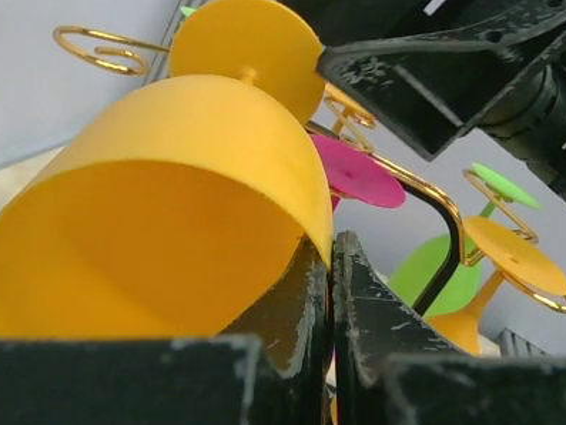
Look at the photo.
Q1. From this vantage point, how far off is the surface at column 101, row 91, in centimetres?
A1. 84.5 cm.

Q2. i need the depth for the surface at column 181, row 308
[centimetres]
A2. 16.8 cm.

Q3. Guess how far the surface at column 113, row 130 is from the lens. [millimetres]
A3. 127 mm.

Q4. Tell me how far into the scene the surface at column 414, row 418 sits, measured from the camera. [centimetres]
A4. 3.2 cm.

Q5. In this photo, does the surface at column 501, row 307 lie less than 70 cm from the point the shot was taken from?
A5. No.

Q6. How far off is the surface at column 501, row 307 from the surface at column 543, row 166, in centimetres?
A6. 65.4 cm.

